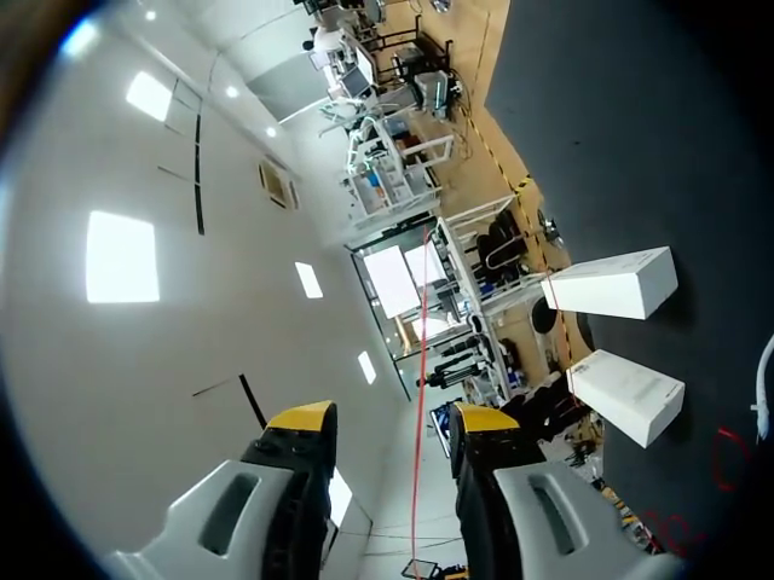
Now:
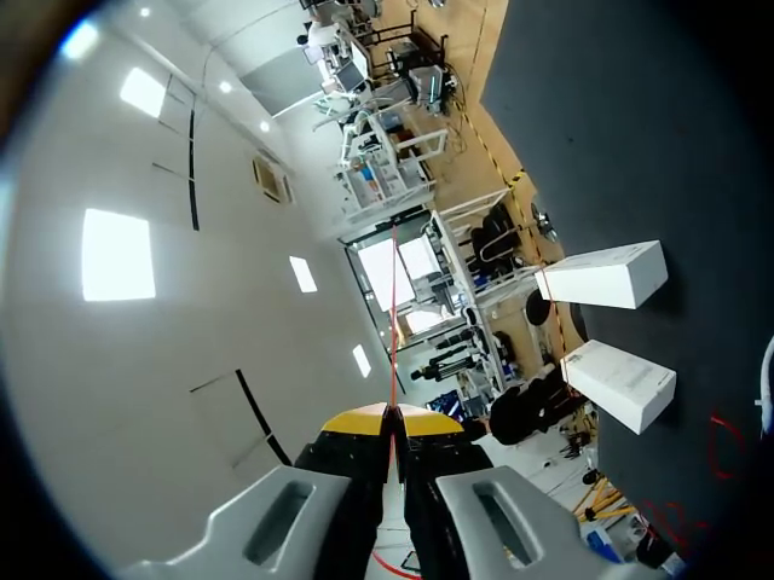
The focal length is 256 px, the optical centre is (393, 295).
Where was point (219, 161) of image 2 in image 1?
[225, 166]
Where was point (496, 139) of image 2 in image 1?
[501, 144]
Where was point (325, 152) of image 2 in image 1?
[332, 158]
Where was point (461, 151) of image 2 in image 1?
[467, 157]
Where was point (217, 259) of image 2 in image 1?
[222, 263]
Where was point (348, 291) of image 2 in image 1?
[354, 298]
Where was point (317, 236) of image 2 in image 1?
[323, 242]
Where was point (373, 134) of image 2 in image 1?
[379, 140]
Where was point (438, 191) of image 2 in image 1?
[444, 198]
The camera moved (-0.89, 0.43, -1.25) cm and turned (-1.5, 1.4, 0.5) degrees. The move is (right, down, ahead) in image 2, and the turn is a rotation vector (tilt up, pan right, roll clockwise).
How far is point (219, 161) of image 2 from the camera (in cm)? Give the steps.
In image 1: (225, 166)
Lens distortion: too large to triangulate
Depth by eye ≈ 222.3 cm
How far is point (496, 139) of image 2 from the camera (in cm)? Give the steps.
In image 1: (501, 144)
Lens distortion: too large to triangulate
Depth by eye ≈ 170.2 cm
